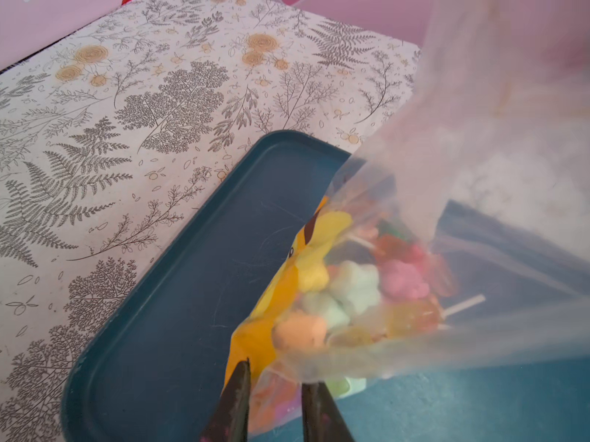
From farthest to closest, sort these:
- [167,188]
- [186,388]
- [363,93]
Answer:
1. [363,93]
2. [167,188]
3. [186,388]

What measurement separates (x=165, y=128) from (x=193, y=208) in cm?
10.0

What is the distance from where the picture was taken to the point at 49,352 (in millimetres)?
145

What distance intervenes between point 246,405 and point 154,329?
0.369 ft

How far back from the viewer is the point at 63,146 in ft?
0.74

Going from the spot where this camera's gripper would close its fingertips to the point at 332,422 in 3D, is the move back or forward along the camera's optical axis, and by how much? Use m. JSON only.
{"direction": "back", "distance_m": 0.030}

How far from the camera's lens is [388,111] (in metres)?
0.29

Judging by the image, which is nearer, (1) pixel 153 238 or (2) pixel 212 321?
(2) pixel 212 321

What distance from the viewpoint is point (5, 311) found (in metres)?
0.15

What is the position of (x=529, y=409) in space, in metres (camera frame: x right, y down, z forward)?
(0.144, 0.109, 0.159)

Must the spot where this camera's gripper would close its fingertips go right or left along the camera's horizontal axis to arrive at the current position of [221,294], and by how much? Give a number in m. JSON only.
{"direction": "left", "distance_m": 0.047}

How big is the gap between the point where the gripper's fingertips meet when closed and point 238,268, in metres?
0.10

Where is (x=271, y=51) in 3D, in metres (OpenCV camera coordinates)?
(-0.033, -0.209, 0.331)

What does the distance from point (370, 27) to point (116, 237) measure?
1.477 feet

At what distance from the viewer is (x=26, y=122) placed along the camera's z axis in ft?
0.77

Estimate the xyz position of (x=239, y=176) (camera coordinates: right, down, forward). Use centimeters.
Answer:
(-5.1, -3.7, 22.3)

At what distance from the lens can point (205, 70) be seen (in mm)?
300

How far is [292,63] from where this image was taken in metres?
0.32

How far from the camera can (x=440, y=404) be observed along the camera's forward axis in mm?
153

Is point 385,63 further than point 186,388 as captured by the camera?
Yes

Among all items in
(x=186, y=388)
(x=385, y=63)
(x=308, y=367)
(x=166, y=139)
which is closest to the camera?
(x=308, y=367)

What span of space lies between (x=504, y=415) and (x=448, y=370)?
1.38 inches

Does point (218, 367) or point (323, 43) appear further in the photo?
point (323, 43)

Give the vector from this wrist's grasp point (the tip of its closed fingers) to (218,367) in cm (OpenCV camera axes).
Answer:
(-4.2, 3.2, 5.4)

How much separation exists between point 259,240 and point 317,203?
6.0cm

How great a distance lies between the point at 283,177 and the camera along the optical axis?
8.97 inches

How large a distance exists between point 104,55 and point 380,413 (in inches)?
17.41
